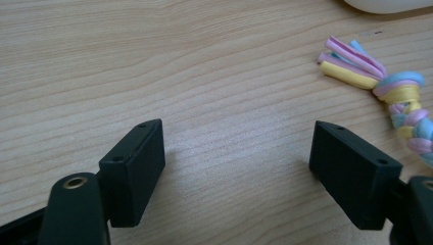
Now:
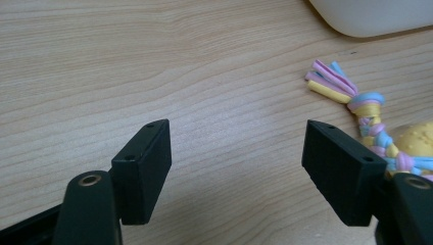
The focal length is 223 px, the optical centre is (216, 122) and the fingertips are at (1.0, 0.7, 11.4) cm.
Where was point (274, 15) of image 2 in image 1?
out of view
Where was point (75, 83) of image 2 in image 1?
[50, 72]
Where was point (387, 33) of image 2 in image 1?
[420, 7]
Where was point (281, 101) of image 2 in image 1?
[288, 88]
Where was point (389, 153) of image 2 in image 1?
out of view
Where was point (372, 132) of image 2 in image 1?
[410, 120]
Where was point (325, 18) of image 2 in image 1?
out of view
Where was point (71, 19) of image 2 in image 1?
[58, 9]
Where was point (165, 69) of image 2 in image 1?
[152, 56]
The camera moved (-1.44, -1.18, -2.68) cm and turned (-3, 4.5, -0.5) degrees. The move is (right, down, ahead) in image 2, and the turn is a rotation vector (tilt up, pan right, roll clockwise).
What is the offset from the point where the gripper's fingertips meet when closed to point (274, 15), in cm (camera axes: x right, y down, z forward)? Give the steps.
In image 1: out of view, so can't triangulate
Estimated depth ≈ 20.1 cm
Right of the camera = (x - centre x) * depth / focal length = (274 - 216) * 20.1 / 223 = 5.2 cm
Down from the camera = (y - centre y) * depth / focal length = (15 - 122) * 20.1 / 223 = -9.6 cm
From the fingertips = (right, down, depth) - fingertips = (5.2, -9.6, 20.1) - (1.0, 0.7, 11.4) = (4.2, -10.3, 8.7) cm
Is that point where the fingertips would close? no
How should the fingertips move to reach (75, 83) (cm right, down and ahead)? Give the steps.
In image 1: (50, 72)
Lens distortion: small
With the camera's turn undone = (50, 72) rotated by (3, -4.5, 0.5) degrees = (19, 54)
Disparity in x = 19 - 75 = -56 px
Pixels from centre = 19 - 216 = -197 px
Depth = (focal length * move right - pixels from centre * move ahead) / disparity = (223 * (-1.44) - (-197) * (-2.68)) / (-56) = (-321.12 - 527.96) / (-56) = -849.08 / (-56) = 15.2 cm
Right of the camera ≈ -9.8 cm
Down from the camera ≈ -2.7 cm
From the fingertips = (right, down, depth) - fingertips = (-9.8, -2.7, 15.2) - (1.0, 0.7, 11.4) = (-10.8, -3.4, 3.8) cm
Is that point where the fingertips would close? no
